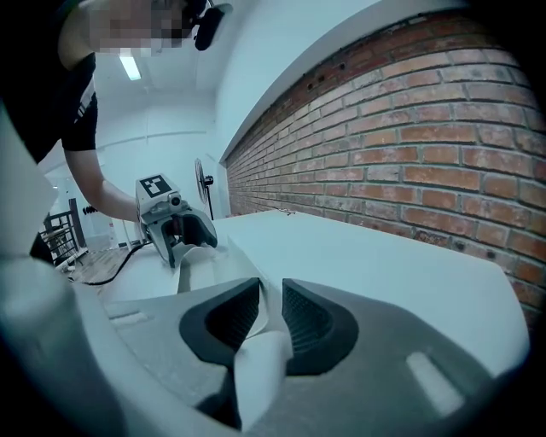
> Please determine whether the spot at (179, 171) is closer to the camera than the spot at (262, 202).
nope
> Give the depth of the spot at (285, 125) relative to the camera. Answer in meters.
0.71 meters
> How far are the spot at (211, 148) and the spot at (220, 151) from each other (meters)?
0.61 meters
> In this picture, how far from the camera is the spot at (324, 101) (meters)?
0.44 meters
> Determine whether the spot at (211, 148) or the spot at (220, 151) is closer to the camera.
the spot at (220, 151)
> Compute the depth of the spot at (227, 139) in camera coordinates. Answer in meters.
1.49 meters
> how far apart the spot at (262, 202) and the spot at (285, 125)
Answer in meters.
0.68 meters
